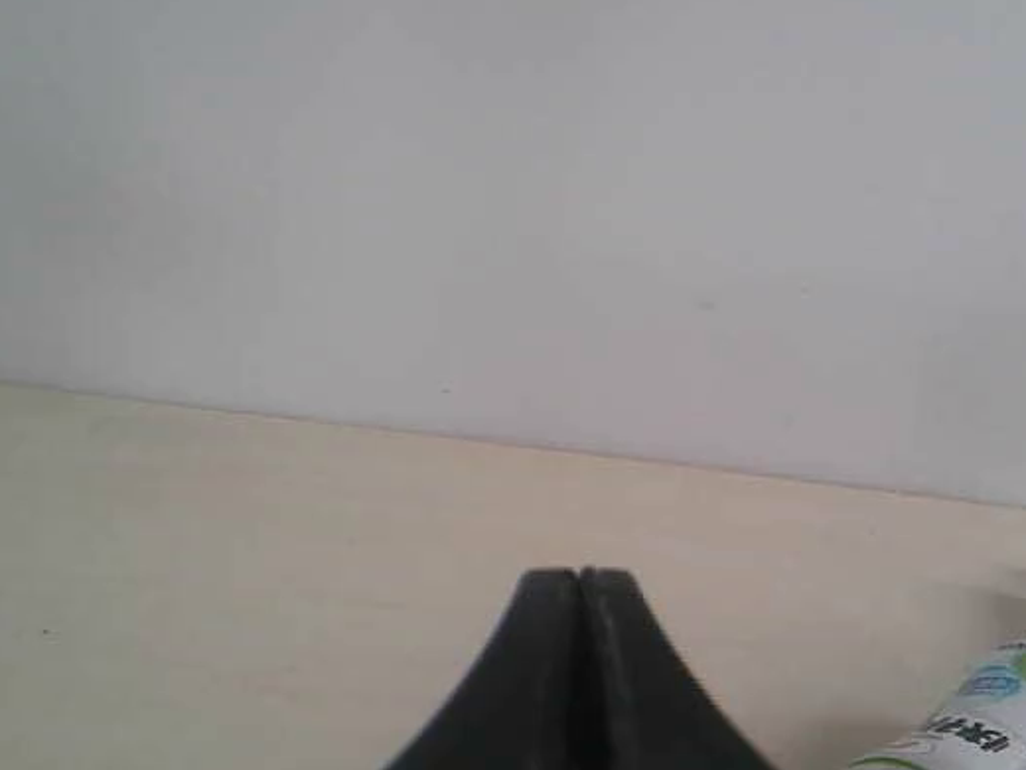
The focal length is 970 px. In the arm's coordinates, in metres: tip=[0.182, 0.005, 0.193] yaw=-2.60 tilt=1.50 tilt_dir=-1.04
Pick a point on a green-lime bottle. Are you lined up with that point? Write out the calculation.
Green-lime bottle: at (983, 761)
Spot straight below the gripper: below the image
Offset right in the image: about 0.180 m
Offset up in the image: about 0.180 m
Image right, in the arm's axes = (cos(yaw), sin(yaw)) = (cos(-2.60), sin(-2.60)) = (-0.857, -0.516)
Image up, in the arm's axes = (-sin(yaw), cos(yaw)) = (0.516, -0.857)
Move = offset right * image right + offset up * image up = 0.180 * (-0.857, -0.516) + 0.180 * (0.516, -0.857) = (-0.061, -0.247) m
Target = tip + move = (0.182, 0.005) + (-0.061, -0.247) = (0.121, -0.242) m
Distance to move = sqrt((-0.061)^2 + (-0.247)^2) = 0.254 m
Lined up (within 0.02 m)? 0.254 >= 0.02, so no
